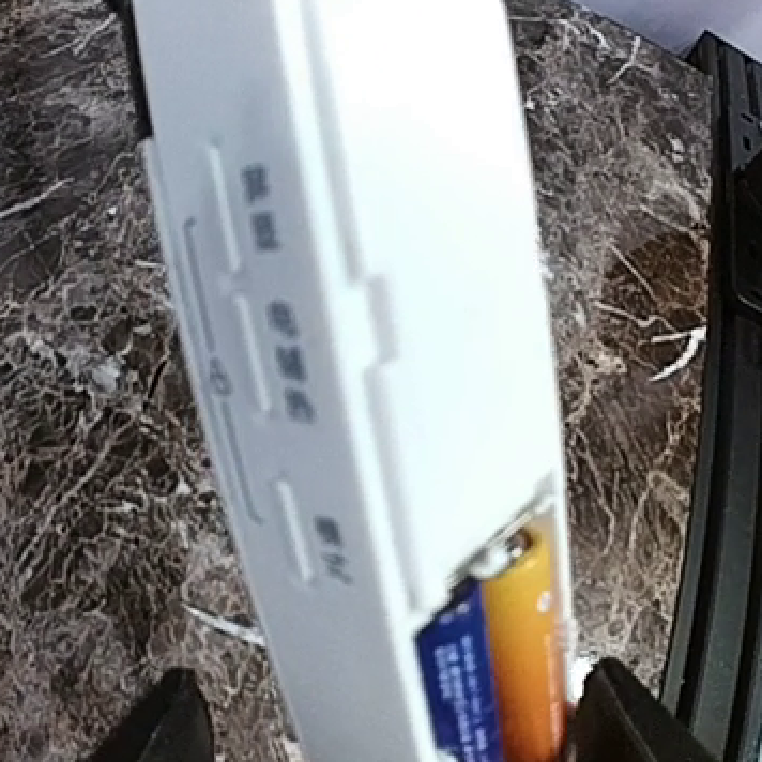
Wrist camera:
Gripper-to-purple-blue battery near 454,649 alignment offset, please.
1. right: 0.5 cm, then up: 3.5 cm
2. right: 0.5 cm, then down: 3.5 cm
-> 1
